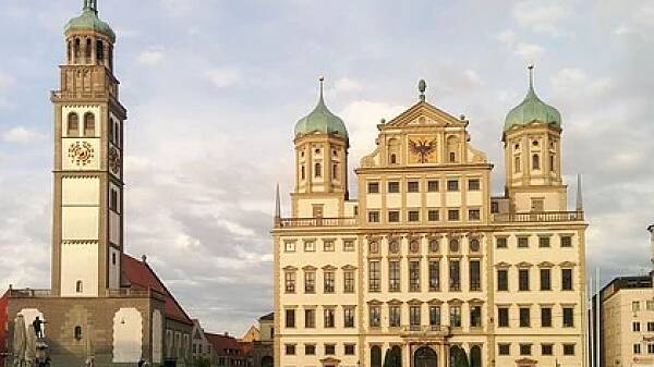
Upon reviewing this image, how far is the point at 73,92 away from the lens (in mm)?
72312

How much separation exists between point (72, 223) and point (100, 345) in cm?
823

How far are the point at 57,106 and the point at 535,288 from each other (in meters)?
36.9

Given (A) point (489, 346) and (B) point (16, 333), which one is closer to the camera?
(B) point (16, 333)

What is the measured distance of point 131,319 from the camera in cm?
7019

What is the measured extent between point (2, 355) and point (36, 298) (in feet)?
13.6

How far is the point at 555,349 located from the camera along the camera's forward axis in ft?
259

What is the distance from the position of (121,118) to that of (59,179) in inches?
295

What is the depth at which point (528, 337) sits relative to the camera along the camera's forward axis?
261 feet

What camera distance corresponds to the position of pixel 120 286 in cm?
7394

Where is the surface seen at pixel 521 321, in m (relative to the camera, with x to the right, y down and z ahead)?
(14.51, 10.32, 79.75)

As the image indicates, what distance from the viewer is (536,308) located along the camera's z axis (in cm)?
7950

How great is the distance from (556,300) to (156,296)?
29388 millimetres

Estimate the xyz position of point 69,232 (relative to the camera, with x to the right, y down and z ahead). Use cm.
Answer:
(-1699, 323, 7050)

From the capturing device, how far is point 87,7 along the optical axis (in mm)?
74312

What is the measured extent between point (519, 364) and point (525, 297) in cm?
494

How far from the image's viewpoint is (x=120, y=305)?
70.2 m

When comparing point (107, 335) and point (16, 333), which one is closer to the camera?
point (16, 333)

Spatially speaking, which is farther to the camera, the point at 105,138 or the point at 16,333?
the point at 105,138

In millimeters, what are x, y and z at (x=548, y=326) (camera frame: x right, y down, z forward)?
(16433, 10578, 79250)

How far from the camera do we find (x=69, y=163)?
234 feet
